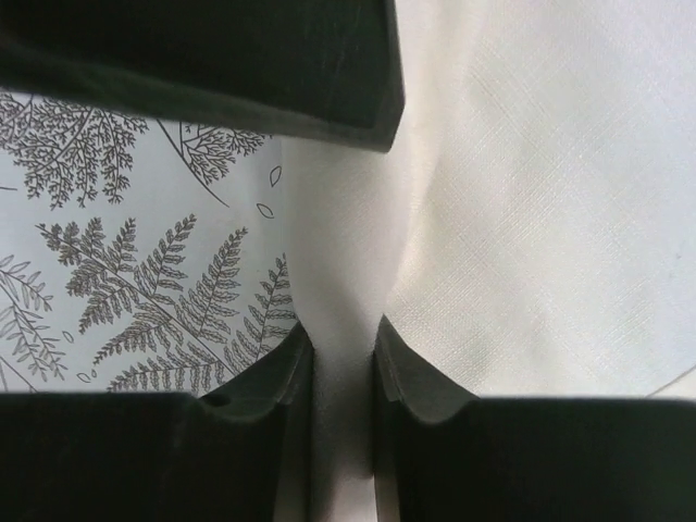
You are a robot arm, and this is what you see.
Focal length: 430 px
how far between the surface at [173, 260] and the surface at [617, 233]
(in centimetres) About 15.5 centimetres, straight-line.
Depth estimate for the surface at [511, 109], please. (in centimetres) Close to 13.7 centimetres.
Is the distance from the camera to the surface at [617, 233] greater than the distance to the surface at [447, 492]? yep
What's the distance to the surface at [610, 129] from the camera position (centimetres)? Somewhere near 13.8 centimetres.
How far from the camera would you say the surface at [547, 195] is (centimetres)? The depth is 14.3 centimetres.
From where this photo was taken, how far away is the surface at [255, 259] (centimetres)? The camera is 14.9 centimetres from the surface at [255, 259].
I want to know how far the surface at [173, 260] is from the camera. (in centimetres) 14.9 centimetres, roughly.
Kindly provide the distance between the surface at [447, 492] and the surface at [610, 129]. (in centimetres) The distance is about 13.7 centimetres.
